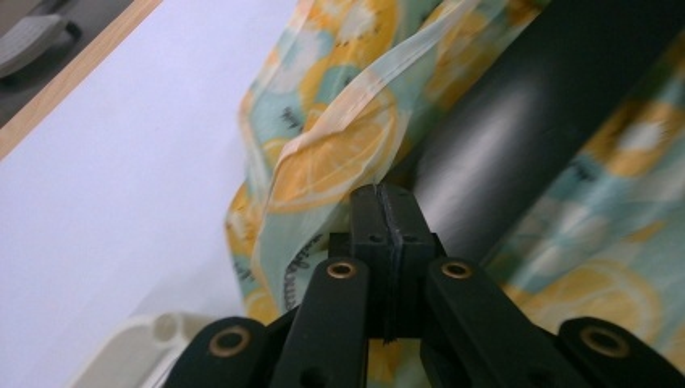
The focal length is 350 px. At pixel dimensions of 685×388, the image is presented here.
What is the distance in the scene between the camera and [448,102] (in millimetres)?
157

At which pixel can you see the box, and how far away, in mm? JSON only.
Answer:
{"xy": [517, 138], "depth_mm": 132}

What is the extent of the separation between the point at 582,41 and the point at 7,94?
1979 millimetres

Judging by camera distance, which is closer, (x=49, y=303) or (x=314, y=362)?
(x=314, y=362)

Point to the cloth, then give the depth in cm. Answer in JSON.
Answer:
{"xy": [340, 152], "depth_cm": 10.9}

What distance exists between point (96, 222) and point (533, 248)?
27.2 cm

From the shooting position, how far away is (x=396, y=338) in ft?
0.270

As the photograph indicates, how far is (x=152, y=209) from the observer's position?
0.760ft

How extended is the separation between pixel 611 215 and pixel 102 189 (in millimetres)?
311

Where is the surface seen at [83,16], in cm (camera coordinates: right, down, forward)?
(-113.1, -77.2, 151.5)

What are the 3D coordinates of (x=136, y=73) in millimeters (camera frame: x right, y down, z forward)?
(-174, -102, 294)

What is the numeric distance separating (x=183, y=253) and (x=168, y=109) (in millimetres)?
119

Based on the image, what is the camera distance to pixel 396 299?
81 mm

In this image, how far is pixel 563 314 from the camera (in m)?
0.149

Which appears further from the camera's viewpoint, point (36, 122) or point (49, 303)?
point (36, 122)

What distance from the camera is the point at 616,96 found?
0.130 meters

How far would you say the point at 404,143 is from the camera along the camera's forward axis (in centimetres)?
13.9

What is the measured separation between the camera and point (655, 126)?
6.61 inches

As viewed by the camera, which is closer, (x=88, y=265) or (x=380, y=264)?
(x=380, y=264)
